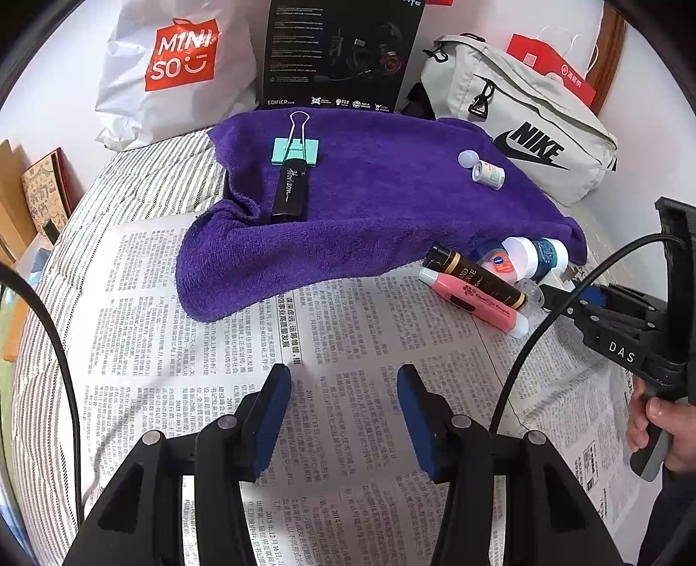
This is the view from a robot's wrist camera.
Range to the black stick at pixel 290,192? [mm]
179
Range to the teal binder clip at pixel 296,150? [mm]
213
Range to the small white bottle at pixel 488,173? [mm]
243
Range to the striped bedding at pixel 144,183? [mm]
195
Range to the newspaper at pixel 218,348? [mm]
127
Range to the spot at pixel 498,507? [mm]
91
